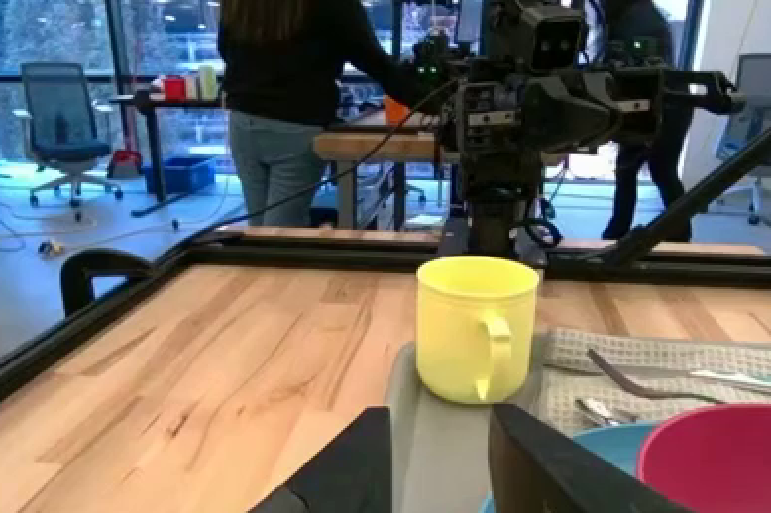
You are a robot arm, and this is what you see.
To line up with the yellow plastic mug at (486, 355), the gripper must shift right.
The forward offset of the yellow plastic mug at (486, 355) from the gripper's fingertips along the tool axis is 29 centimetres.
